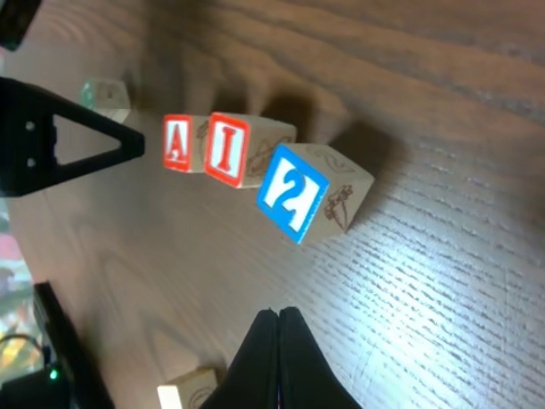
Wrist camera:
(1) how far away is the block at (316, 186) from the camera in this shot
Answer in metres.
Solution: Approximately 0.132m.
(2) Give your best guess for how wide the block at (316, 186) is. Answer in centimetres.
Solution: Something like 4.0cm.
